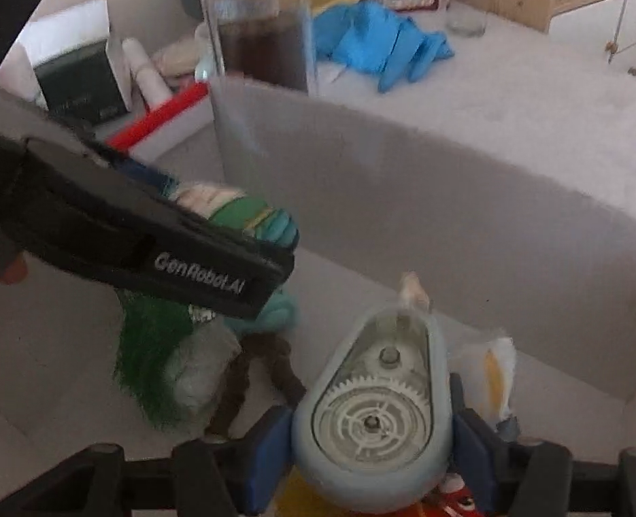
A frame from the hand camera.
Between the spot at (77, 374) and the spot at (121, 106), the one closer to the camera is the spot at (77, 374).
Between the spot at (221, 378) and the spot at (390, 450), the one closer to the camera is the spot at (390, 450).
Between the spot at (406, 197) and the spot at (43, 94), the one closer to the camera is the spot at (406, 197).
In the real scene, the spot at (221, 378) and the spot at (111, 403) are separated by 0.071 m, point to point.
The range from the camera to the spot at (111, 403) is 0.259 m.
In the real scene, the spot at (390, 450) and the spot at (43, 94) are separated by 0.439 m, point to point.
